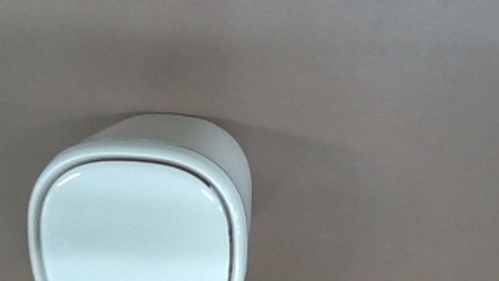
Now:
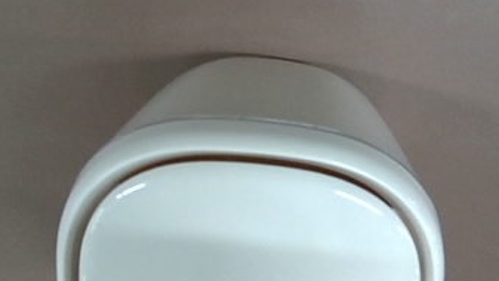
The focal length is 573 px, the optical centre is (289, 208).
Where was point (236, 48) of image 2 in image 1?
[152, 108]
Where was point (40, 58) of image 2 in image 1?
[27, 118]
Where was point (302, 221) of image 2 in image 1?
[158, 191]
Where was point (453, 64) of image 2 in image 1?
[292, 114]
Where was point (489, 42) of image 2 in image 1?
[312, 100]
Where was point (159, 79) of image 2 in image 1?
[103, 129]
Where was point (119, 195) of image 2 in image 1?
[61, 180]
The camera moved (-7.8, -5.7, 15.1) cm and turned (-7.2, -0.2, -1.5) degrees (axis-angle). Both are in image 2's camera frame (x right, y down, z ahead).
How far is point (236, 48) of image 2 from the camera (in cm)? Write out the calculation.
In image 1: (152, 108)
Lens distortion: small
Without the rotation = (152, 108) rotated by (7.2, 0.2, 1.5) degrees = (154, 28)
Shift in x = 154 − 236 = -82 px
Pixels from centre = 154 − 289 = -135 px
Depth = (focal length × move right − pixels from centre × move ahead) / shift = (573 × (-7.8) − (-135) × 15.1) / (-82) = (-4469.4 − (-2038.5)) / (-82) = -2430.9 / (-82) = 29.6 cm
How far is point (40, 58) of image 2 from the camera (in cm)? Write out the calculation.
In image 1: (27, 118)
Lens distortion: small
Without the rotation = (27, 118) rotated by (7.2, 0.2, 1.5) degrees = (25, 35)
Shift in y = 35 − 58 = -23 px
Pixels from centre = 35 − 208 = -173 px
Depth = (focal length × move down − pixels from centre × move ahead) / shift = (573 × (-5.7) − (-173) × 15.1) / (-23) = (-3266.1 − (-2612.3)) / (-23) = -653.8 / (-23) = 28.4 cm
